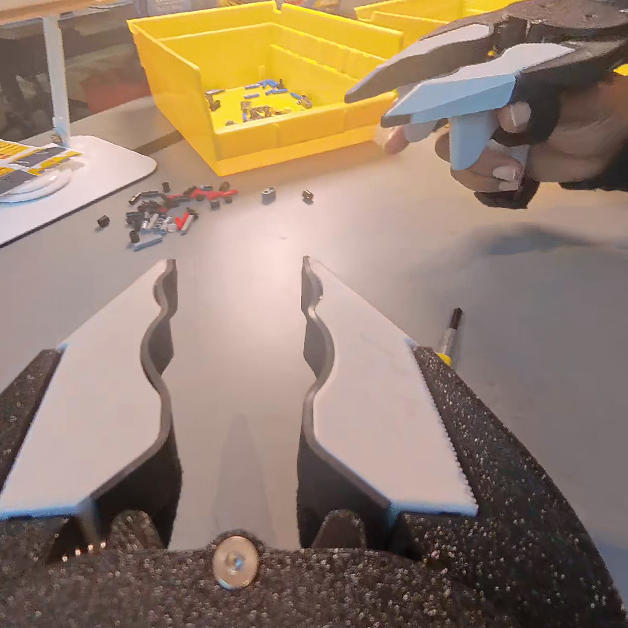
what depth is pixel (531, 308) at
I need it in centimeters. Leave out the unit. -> 28.7
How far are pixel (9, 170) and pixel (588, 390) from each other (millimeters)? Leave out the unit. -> 510
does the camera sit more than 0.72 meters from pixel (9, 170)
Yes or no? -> No
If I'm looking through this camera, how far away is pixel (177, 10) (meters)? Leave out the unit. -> 0.521
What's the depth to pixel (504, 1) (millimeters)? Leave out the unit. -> 578
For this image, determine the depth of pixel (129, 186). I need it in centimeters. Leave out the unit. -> 38.2
